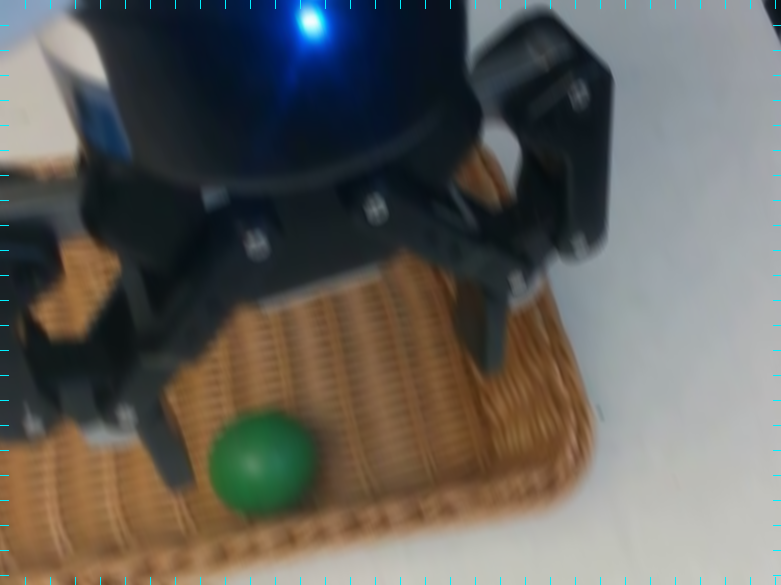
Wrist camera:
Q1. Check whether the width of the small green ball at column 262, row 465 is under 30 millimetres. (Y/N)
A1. N

